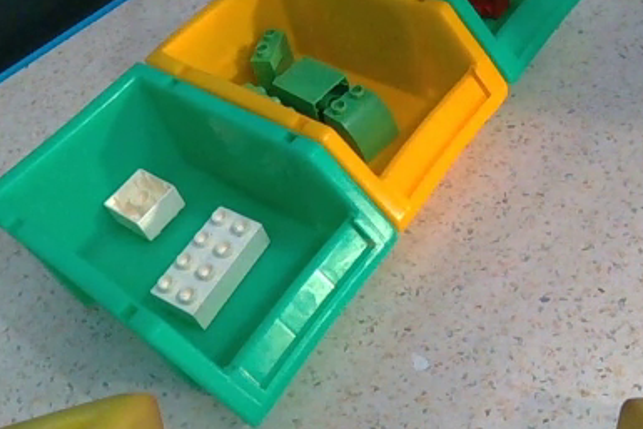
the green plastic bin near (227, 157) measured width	0.120 metres
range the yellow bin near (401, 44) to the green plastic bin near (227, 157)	0.129 metres
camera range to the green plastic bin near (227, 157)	0.384 metres
